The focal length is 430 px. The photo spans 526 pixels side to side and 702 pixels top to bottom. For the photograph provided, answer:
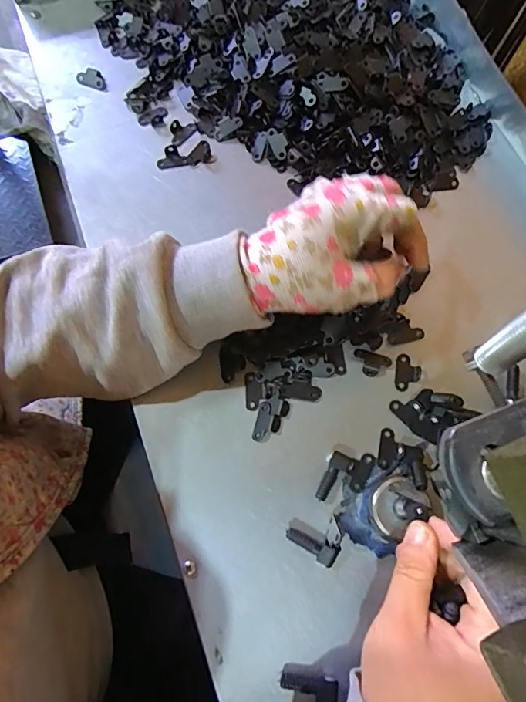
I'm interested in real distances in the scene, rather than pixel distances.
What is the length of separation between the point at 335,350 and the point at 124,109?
308 mm

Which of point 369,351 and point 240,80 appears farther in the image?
point 240,80

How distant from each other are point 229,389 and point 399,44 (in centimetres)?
35.6

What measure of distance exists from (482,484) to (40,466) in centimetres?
29.0

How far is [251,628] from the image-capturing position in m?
0.29

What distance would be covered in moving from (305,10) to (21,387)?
41.3cm

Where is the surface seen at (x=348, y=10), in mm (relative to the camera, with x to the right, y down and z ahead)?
(79, -317, 404)

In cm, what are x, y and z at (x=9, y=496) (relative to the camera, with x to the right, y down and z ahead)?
(-15.3, 8.8, 26.2)

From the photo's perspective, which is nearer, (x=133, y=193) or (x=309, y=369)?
(x=309, y=369)

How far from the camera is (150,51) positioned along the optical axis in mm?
434

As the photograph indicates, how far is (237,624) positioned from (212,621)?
0.056ft

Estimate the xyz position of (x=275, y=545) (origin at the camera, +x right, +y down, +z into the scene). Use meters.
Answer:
(0.009, 0.136, 0.303)

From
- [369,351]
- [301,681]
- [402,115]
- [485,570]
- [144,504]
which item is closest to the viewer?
[485,570]

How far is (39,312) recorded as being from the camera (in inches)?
11.03

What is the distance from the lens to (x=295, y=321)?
33.7cm

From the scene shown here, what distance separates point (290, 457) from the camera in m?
0.32

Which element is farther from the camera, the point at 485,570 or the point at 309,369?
the point at 309,369

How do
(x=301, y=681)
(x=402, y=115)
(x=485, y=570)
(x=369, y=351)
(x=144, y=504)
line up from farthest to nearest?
1. (x=144, y=504)
2. (x=402, y=115)
3. (x=369, y=351)
4. (x=301, y=681)
5. (x=485, y=570)

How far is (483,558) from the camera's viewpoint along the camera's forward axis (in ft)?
0.60

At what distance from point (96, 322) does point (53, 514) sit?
137 mm

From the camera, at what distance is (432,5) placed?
1.423 ft

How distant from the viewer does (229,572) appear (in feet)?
0.98

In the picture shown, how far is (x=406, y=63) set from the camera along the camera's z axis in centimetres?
39.9
